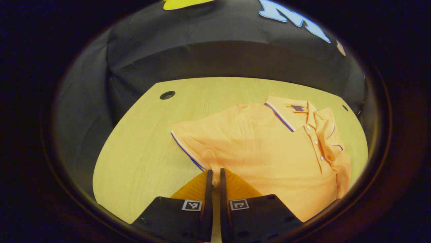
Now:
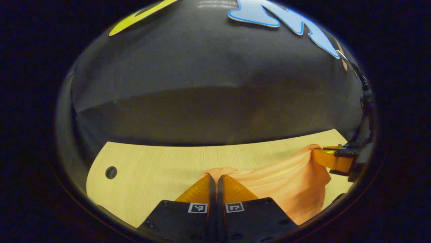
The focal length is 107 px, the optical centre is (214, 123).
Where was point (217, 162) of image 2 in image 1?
[256, 85]
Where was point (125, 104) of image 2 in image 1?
[192, 47]
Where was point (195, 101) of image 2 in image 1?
[244, 48]
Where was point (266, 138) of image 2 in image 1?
[285, 80]
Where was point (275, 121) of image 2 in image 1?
[289, 69]
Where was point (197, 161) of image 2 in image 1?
[243, 83]
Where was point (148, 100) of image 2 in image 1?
[214, 44]
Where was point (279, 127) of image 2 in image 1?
[292, 74]
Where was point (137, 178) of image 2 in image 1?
[197, 92]
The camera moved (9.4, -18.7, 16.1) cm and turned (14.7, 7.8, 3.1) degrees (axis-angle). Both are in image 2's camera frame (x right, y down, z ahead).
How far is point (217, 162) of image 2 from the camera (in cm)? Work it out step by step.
Same point in image 1: (256, 85)
Lens distortion: too large to triangulate
Depth ≈ 26.3 cm
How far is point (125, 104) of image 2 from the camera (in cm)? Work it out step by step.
Same point in image 1: (192, 47)
Lens distortion: too large to triangulate
Depth ≈ 21.6 cm
